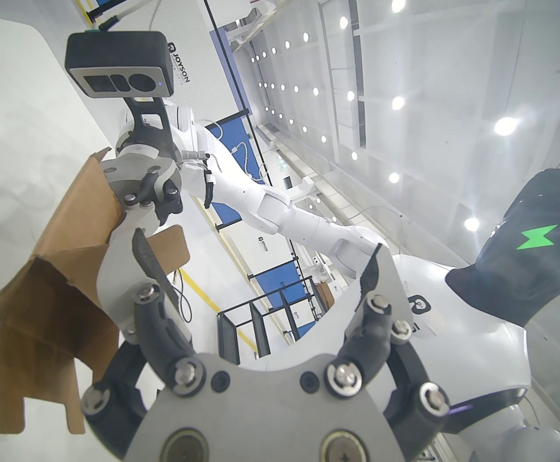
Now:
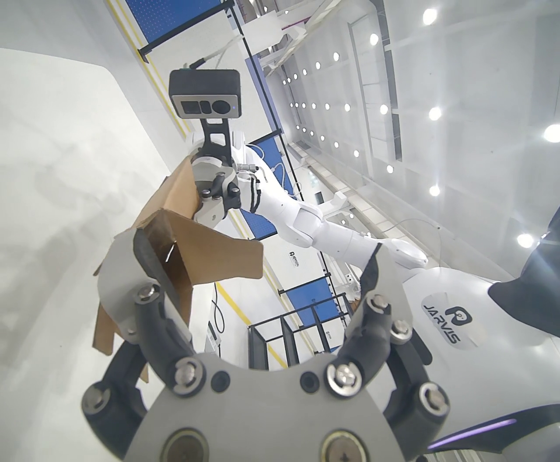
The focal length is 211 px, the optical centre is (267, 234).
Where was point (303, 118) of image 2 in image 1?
[272, 99]
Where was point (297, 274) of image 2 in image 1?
[266, 259]
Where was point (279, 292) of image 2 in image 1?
[248, 277]
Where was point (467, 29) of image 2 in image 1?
[432, 20]
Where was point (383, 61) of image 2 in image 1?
[351, 45]
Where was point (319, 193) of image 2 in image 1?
[288, 178]
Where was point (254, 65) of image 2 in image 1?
[220, 38]
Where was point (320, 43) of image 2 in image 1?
[290, 21]
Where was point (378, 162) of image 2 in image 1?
[343, 148]
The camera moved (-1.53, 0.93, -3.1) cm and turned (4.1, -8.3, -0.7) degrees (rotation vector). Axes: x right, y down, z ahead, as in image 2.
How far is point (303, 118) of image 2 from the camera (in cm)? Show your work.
In image 1: (272, 99)
Lens distortion: small
With the camera's turn undone = (272, 99) rotated by (-4.1, 8.3, 0.7) degrees = (304, 118)
Shift in x = 304 - 303 = 1 px, too small to triangulate
Depth ≈ 667.0 cm
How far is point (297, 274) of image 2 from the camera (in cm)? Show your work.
In image 1: (266, 259)
Lens distortion: small
With the camera's turn undone = (266, 259) rotated by (-4.1, 8.3, 0.7) degrees = (297, 275)
Shift in y = 275 - 274 = 1 px, too small to triangulate
Depth ≈ 394.3 cm
